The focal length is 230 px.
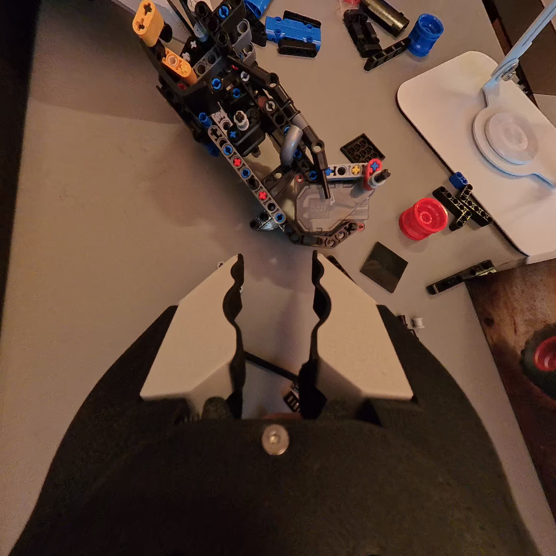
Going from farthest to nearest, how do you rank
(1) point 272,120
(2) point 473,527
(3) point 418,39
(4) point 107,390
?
(3) point 418,39 > (1) point 272,120 > (4) point 107,390 > (2) point 473,527

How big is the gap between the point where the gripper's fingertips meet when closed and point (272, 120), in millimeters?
74

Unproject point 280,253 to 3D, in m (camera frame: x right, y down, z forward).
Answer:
(0.002, -0.019, 0.184)

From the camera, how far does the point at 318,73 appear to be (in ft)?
0.77

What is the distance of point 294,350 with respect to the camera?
169 mm

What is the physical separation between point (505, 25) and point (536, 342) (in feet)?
1.40

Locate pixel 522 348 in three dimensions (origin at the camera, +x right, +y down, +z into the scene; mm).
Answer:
(180, 52, 172)

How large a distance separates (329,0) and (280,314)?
35.4cm

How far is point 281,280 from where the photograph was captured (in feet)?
0.59

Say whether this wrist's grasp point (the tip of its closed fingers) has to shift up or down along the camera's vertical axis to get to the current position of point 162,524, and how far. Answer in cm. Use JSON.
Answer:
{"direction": "down", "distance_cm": 5.6}

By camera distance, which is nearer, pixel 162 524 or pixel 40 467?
pixel 162 524

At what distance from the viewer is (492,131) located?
24.0 cm

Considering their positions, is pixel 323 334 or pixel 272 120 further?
pixel 272 120

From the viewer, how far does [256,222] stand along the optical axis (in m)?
0.17

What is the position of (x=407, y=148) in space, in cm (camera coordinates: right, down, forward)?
(12.9, -12.9, 23.2)

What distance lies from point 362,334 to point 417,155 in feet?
0.77

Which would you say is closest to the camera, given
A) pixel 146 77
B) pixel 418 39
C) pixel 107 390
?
pixel 107 390

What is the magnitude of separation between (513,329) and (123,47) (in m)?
0.39

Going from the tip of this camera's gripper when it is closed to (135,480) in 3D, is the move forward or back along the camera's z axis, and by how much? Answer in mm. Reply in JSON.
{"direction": "back", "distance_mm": 109}

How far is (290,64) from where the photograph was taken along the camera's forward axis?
0.757 feet

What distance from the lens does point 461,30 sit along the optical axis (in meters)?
0.29

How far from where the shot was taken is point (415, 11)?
284 mm

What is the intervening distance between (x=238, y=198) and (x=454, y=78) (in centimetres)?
28.9

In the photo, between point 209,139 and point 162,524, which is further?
point 209,139

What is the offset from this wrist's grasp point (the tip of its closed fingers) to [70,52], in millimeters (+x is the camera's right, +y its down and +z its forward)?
(-170, -170, 39)

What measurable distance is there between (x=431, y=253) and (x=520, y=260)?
7.1 cm

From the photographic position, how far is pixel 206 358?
0.07 m
